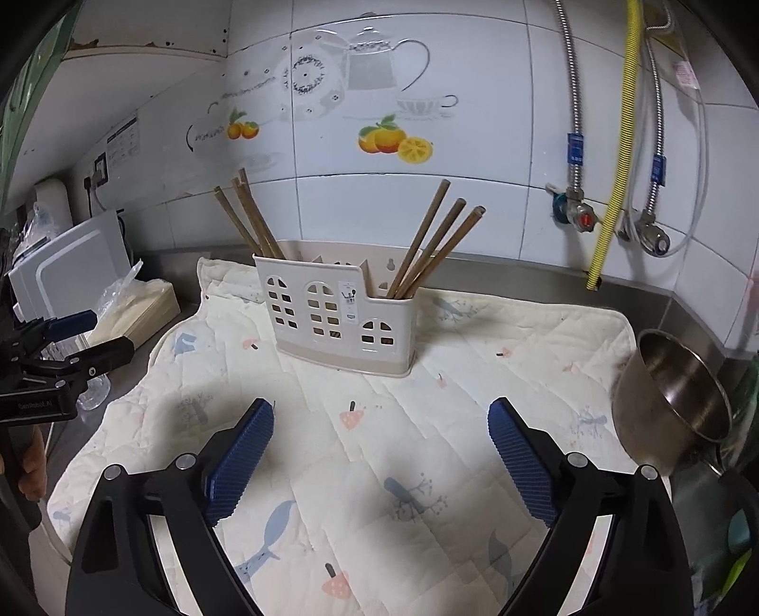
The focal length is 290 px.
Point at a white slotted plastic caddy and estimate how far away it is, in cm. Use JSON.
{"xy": [330, 313], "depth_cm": 32.2}
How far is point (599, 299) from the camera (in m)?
0.347
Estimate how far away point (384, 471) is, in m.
0.245
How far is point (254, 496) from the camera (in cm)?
21.6
